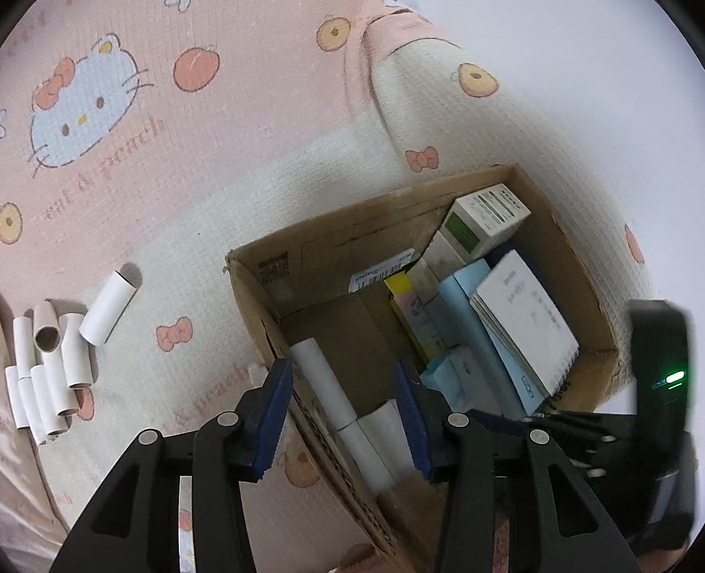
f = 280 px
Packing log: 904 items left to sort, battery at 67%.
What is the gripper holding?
Nothing
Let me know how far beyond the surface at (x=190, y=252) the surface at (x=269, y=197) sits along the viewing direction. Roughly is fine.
My estimate is 62 millimetres.
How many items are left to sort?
904 items
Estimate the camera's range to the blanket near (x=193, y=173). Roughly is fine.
It's about 316 millimetres away.
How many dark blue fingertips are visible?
Two
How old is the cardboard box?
Can't tell from the photo
